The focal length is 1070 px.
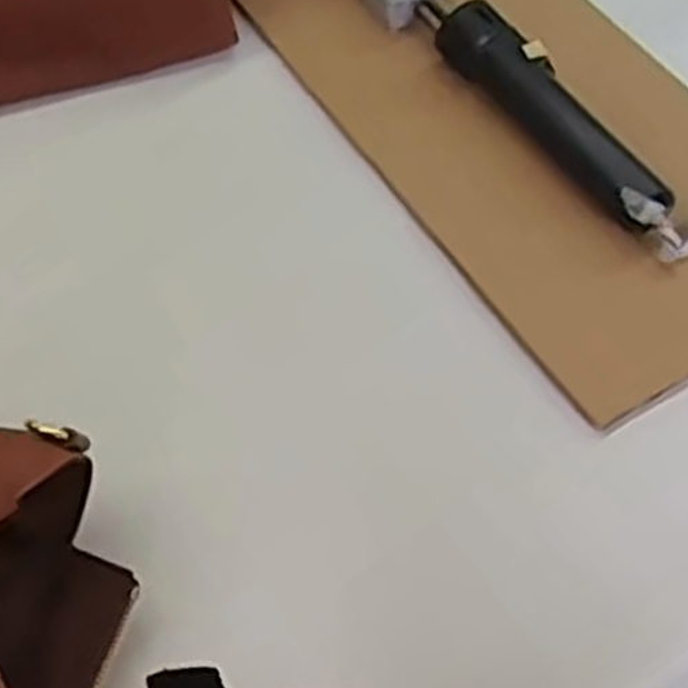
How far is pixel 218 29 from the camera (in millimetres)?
616

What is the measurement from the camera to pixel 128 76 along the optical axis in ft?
2.109

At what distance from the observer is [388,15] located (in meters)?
0.645

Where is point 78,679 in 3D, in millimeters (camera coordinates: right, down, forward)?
(-108, 136, 437)

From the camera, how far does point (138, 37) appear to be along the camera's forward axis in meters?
0.607

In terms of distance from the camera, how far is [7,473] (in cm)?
39.3

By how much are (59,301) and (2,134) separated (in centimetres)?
14.0

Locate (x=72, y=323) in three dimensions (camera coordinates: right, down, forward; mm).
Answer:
(-136, -10, 526)

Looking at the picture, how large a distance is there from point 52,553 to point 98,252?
0.165 meters

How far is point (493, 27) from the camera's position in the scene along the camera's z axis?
2.021 feet

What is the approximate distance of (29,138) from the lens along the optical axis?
0.599 metres

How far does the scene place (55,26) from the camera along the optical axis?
1.958 feet

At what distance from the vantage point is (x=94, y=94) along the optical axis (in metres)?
0.636

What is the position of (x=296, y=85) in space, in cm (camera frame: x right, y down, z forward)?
(-2.9, -15.6, 63.8)

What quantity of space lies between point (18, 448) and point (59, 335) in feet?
0.405
